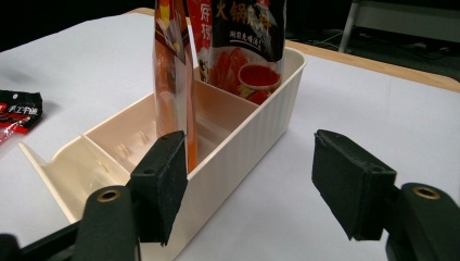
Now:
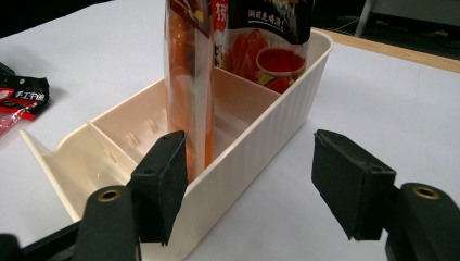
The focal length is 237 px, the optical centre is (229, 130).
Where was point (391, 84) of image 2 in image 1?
[365, 94]
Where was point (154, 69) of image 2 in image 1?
[144, 83]
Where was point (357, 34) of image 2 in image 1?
[342, 46]
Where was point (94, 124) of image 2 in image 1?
[88, 136]
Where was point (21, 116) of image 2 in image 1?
[14, 130]
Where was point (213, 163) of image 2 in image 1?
[196, 168]
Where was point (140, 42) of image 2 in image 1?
[131, 58]
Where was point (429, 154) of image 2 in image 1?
[397, 158]
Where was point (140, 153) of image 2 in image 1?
[131, 163]
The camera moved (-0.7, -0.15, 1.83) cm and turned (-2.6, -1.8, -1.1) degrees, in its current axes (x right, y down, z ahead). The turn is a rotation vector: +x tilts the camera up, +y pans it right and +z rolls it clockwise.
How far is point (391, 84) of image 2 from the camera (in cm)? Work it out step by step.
Same point in image 1: (365, 94)
Lens distortion: small
With the camera's turn undone = (365, 94) rotated by (2.6, 1.8, 1.1) degrees = (377, 85)
Parallax in x = 377 - 391 = -14 px
Pixels from centre = 377 - 229 = 148 px
Depth = (focal length * move right - pixels from centre * move ahead) / parallax = (237 * (-0.7) - 148 * 1.83) / (-14) = (-165.9 - 270.84) / (-14) = -436.74 / (-14) = 31.2 cm
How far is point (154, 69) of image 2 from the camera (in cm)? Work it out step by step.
Same point in image 1: (144, 83)
Lens distortion: small
With the camera's turn undone = (144, 83) rotated by (2.6, 1.8, 1.1) degrees = (153, 71)
Parallax in y = 71 - 69 = 2 px, too small to triangulate
Estimated depth ~ 36.8 cm
